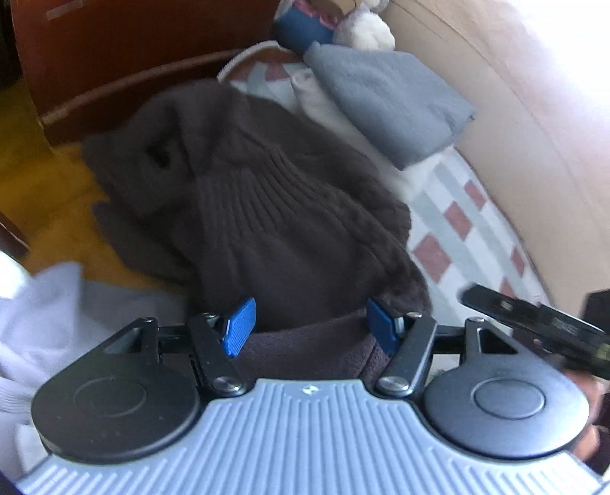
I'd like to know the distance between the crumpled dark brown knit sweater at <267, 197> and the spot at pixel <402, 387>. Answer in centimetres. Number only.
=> 16.4
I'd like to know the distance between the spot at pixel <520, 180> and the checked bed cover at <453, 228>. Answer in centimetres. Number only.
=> 27.3
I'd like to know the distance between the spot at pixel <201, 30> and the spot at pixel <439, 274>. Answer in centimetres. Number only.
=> 47.2
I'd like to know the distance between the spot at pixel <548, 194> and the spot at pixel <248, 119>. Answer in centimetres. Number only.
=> 66.8
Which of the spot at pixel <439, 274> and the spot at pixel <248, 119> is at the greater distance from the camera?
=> spot at pixel <439, 274>
